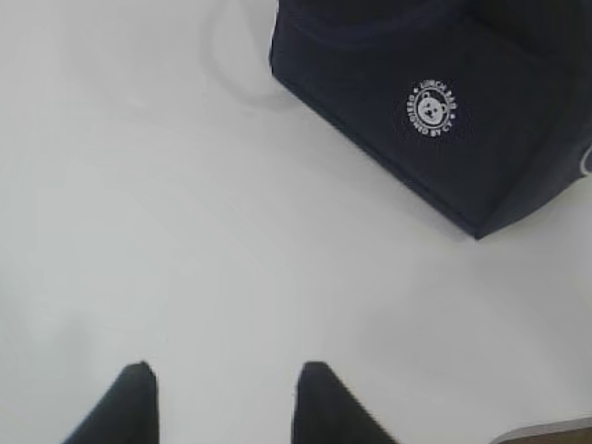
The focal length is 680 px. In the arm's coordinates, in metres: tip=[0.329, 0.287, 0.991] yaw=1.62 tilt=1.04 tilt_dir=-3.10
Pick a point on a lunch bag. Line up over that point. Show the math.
Lunch bag: at (461, 61)
Spot straight below the gripper: below the image
Gap right in the image ≈ 0.138 m
Gap up in the image ≈ 0.265 m
Image right, in the arm's axes = (cos(yaw), sin(yaw)) = (cos(1.62), sin(1.62)) = (-0.049, 0.999)
Image up, in the arm's axes = (-sin(yaw), cos(yaw)) = (-0.999, -0.049)
Move = gap right × image right + gap up × image up = 0.138 × (-0.049, 0.999) + 0.265 × (-0.999, -0.049) = (-0.271, 0.125) m
Target = tip + move = (0.329, 0.287) + (-0.271, 0.125) = (0.058, 0.412) m
Distance to move = √((-0.271)² + 0.125²) = 0.298 m
Already lined up (within 0.02 m)? 0.298 ≥ 0.02, so no
